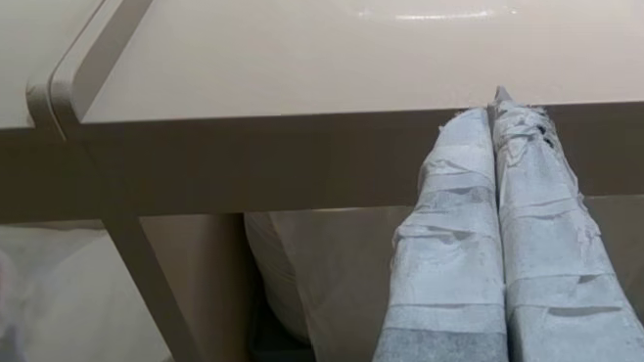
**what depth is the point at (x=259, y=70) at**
roughly 480mm

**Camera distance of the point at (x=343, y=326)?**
roughly 761mm

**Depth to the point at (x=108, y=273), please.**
roughly 906mm

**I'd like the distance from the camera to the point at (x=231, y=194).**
roughly 496mm

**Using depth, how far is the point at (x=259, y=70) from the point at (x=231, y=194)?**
roughly 95mm

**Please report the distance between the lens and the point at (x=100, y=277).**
roughly 905mm

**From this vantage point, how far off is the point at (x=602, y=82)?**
roughly 416mm

